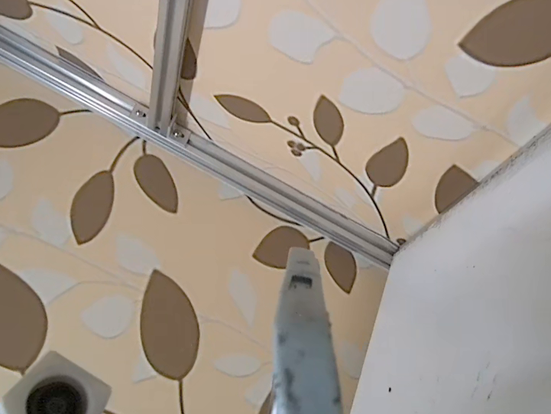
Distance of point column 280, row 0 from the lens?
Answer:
about 23.5 in
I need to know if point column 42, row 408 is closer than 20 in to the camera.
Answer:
yes
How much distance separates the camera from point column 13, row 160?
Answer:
about 31.3 in
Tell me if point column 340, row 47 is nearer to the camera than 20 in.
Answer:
no
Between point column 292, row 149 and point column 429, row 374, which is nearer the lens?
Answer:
point column 429, row 374
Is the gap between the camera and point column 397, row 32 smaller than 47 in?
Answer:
yes
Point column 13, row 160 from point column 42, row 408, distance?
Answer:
about 25.3 in
